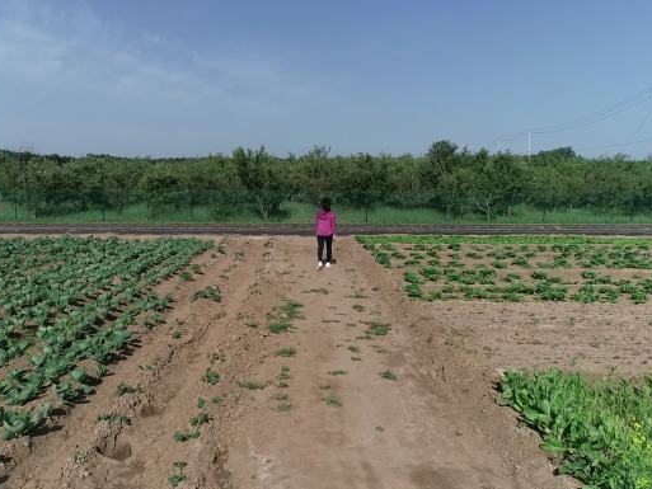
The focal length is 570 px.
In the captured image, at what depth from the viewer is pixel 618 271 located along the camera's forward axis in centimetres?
1670

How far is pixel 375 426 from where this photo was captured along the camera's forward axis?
601cm

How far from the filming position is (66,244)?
1960 cm

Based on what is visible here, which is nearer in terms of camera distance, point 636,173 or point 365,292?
point 365,292

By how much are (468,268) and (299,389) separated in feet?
35.9

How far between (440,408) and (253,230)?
2377 cm

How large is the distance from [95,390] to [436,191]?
33645 mm

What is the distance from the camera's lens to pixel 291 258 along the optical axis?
18825mm

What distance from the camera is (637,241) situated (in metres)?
23.9

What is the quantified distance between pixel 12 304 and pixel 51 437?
5.37 metres

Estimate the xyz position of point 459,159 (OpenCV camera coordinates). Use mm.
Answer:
(9489, -6079, 41007)

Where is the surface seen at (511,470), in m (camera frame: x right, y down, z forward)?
(1.68, 2.05, 5.24)

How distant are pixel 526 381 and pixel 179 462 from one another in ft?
13.7

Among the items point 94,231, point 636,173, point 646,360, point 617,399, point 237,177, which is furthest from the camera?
point 636,173

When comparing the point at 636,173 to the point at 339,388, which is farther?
the point at 636,173

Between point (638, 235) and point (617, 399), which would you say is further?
point (638, 235)

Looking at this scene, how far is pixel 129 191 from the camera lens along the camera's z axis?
118 feet

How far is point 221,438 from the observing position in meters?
5.57

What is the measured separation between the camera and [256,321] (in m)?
10.3

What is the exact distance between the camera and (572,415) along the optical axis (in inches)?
226

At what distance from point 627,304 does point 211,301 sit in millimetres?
8885

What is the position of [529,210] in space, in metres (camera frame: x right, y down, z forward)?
(13.45, -2.27, 38.33)

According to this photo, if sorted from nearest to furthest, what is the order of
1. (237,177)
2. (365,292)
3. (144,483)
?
(144,483) → (365,292) → (237,177)
